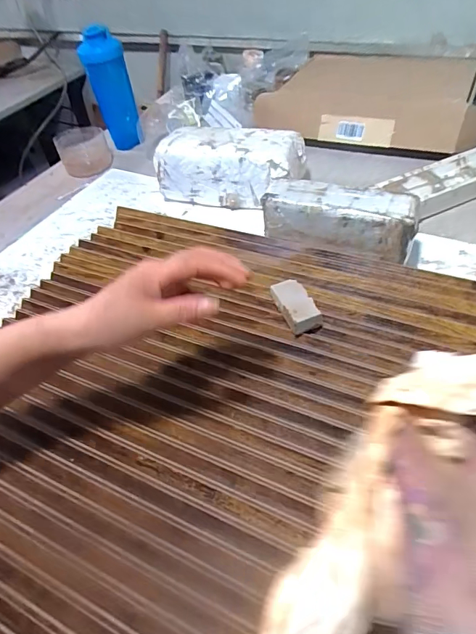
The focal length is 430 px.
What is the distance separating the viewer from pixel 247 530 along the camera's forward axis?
36.6 cm

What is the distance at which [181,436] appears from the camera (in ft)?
1.418

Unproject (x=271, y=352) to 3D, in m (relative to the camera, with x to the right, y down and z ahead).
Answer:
(0.038, 0.041, 0.494)

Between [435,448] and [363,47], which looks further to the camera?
[363,47]

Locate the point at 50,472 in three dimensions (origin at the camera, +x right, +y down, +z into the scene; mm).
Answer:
(-184, 153, 421)

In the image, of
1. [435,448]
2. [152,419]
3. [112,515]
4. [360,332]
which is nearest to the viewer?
[435,448]

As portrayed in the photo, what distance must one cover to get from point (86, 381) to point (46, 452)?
8.8 centimetres

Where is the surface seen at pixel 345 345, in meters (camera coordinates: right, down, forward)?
(0.123, 0.033, 0.490)

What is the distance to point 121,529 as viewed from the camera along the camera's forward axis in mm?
376

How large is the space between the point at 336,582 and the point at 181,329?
0.364 meters

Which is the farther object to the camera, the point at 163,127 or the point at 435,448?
the point at 163,127

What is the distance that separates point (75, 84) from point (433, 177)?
161.4 cm

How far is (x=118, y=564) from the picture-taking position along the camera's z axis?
357 millimetres

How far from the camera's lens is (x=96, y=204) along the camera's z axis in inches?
34.28

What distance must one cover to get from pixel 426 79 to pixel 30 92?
1.663 metres

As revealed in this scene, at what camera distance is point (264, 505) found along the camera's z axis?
1.239 ft

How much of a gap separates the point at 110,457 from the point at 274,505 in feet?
0.549

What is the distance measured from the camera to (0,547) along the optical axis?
376 mm

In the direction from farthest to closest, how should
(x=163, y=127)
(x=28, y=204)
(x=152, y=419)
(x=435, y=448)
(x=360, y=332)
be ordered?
(x=163, y=127)
(x=28, y=204)
(x=360, y=332)
(x=152, y=419)
(x=435, y=448)

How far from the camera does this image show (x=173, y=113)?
1.046 meters

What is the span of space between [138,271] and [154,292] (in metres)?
0.020

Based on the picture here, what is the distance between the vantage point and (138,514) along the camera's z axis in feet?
1.257

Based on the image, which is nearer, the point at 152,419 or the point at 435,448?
the point at 435,448
